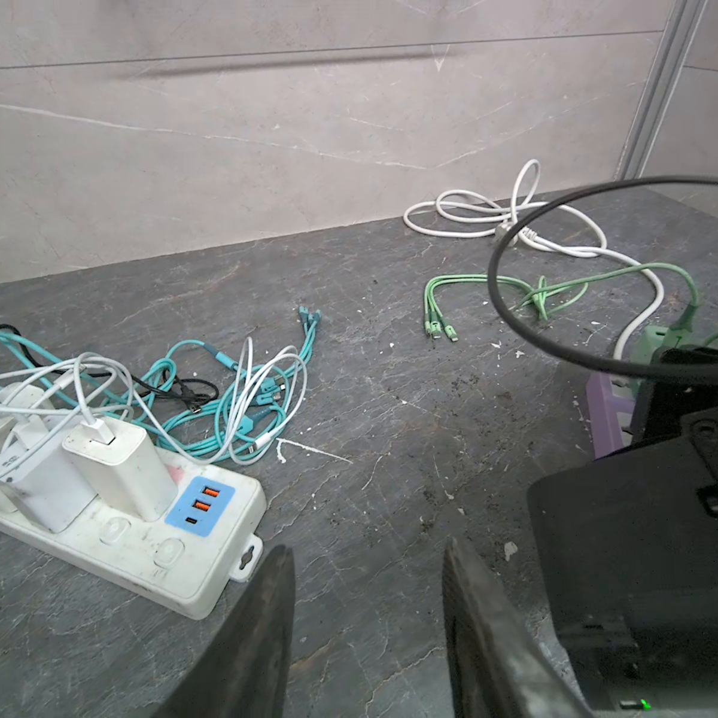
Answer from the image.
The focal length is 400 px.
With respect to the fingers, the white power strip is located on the left.
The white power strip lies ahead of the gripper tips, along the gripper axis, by 0.101 meters.
